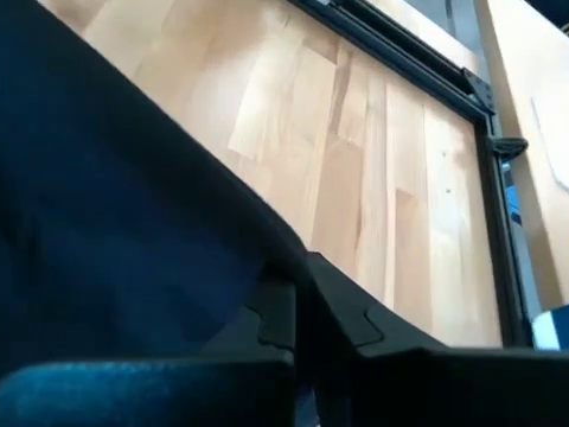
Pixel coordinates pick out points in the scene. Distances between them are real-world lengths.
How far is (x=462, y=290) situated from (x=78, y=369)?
437 mm

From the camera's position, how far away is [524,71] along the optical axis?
68.9cm

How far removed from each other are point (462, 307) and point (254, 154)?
26.3 centimetres

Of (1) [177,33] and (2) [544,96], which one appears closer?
(1) [177,33]

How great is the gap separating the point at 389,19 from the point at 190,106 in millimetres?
345

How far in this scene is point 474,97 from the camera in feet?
1.854

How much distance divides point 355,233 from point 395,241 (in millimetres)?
52

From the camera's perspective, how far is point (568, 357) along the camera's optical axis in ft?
0.118

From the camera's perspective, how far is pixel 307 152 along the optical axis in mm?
374

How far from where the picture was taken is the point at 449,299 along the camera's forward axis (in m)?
0.397

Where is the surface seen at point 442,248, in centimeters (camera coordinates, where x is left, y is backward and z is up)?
(-16.9, -42.4, -3.8)

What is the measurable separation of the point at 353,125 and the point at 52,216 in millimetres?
323

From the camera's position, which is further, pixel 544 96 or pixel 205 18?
pixel 544 96

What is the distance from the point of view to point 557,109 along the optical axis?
2.265 ft

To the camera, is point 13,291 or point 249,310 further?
point 13,291

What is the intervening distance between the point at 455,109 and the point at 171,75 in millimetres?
414

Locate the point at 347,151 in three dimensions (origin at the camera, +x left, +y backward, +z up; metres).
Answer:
(-0.065, -0.406, 0.065)

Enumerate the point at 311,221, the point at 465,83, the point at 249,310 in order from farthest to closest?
the point at 465,83, the point at 311,221, the point at 249,310

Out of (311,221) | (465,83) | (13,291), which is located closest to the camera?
(13,291)

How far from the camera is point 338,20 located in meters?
0.478

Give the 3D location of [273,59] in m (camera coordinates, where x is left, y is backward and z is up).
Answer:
(0.013, -0.405, 0.162)

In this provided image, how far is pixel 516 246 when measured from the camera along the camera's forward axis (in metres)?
0.469

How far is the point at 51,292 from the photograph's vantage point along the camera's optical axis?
192mm
